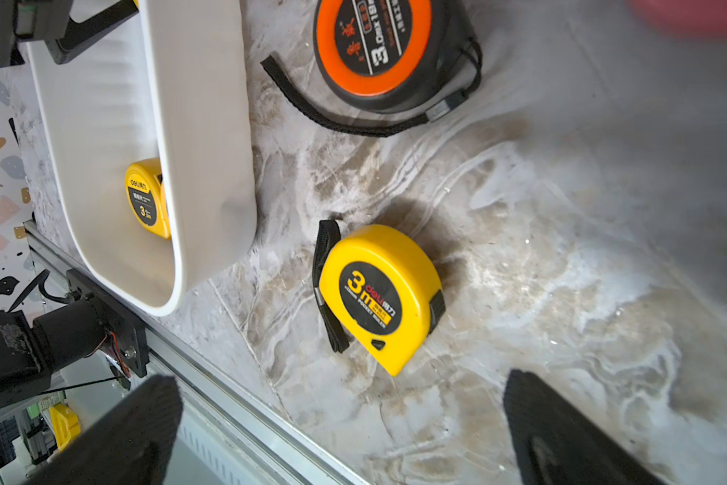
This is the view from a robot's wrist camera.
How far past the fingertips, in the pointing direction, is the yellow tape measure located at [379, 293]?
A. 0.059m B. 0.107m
A
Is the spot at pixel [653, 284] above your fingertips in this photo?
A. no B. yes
B
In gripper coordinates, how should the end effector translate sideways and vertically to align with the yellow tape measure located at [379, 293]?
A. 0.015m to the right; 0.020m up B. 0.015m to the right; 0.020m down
B
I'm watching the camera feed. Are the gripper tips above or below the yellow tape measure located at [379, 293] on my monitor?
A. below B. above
A
